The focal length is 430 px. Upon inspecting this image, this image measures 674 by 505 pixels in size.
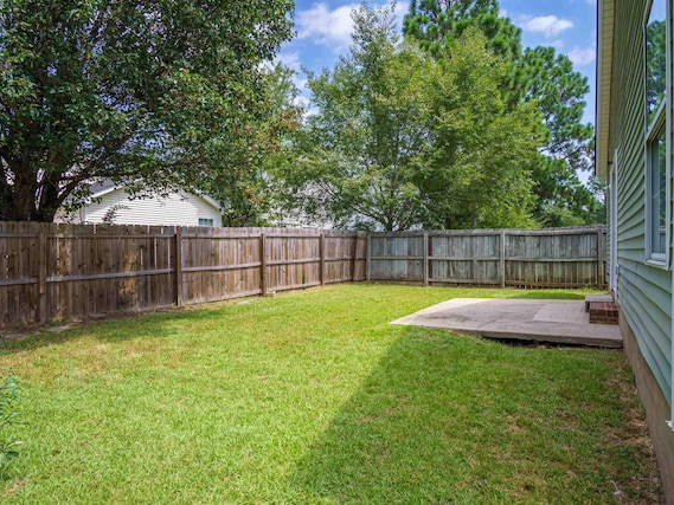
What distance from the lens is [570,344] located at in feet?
15.6

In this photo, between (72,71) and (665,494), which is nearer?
(665,494)

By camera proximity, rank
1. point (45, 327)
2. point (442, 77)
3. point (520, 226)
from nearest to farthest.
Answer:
point (45, 327), point (442, 77), point (520, 226)

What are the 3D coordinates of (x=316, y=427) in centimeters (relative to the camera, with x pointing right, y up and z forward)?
(-13, -117, 289)

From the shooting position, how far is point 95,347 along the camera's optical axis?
5.13 m

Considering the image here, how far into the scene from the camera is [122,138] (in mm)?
6349

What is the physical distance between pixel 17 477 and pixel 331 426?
5.78ft

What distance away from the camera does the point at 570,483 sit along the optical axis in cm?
219

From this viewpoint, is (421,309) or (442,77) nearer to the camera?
(421,309)

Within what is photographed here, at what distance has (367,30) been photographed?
13925mm

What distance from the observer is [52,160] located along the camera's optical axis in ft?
19.1

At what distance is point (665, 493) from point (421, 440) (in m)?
1.22

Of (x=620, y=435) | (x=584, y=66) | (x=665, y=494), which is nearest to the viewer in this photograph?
(x=665, y=494)

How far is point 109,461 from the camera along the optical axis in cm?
249

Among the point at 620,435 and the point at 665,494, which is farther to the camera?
the point at 620,435

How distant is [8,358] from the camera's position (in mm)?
4611

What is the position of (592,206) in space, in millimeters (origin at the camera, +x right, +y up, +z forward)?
(11845, 2136, 19916)

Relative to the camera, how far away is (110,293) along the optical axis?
7.15 m

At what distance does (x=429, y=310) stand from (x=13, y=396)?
5700mm

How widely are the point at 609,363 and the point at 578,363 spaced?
28cm

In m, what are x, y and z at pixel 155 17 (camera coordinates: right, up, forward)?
(-2.50, 3.25, 6.02)

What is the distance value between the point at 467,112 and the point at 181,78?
10475 millimetres

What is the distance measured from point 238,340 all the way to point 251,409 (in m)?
2.33
